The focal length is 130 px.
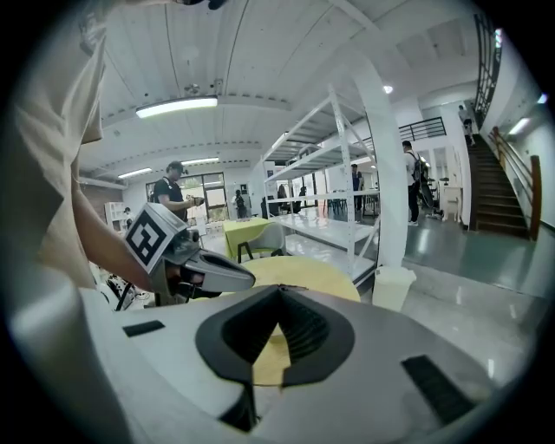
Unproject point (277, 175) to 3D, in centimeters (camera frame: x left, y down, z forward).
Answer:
(1.7, -69.9, 208.9)

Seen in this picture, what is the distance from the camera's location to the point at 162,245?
0.403ft

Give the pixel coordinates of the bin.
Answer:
(393, 287)

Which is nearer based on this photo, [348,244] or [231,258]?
[348,244]

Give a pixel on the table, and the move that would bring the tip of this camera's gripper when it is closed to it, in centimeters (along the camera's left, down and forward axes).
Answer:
[307,274], offset (-13.4, 19.1, 42.6)

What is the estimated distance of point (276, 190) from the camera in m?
6.171

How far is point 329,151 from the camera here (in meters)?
1.066

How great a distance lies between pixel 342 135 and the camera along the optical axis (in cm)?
85.8

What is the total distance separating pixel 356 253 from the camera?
1.651 meters

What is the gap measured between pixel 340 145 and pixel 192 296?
1199mm

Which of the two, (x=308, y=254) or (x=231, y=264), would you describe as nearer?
(x=231, y=264)

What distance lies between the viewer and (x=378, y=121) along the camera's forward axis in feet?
2.912

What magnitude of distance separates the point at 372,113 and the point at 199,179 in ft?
16.979

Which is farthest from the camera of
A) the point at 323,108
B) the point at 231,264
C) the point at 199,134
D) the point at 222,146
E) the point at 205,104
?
the point at 222,146

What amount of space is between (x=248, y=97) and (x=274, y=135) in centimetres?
145.4

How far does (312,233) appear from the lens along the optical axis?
4.815 ft

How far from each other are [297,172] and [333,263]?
1.482 meters

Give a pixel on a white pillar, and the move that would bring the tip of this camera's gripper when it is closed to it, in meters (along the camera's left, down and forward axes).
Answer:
(385, 173), offset (-1.003, -0.464, 0.873)

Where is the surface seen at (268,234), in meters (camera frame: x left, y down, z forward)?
(0.104, 0.175, 1.382)

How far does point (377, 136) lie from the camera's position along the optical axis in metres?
0.943
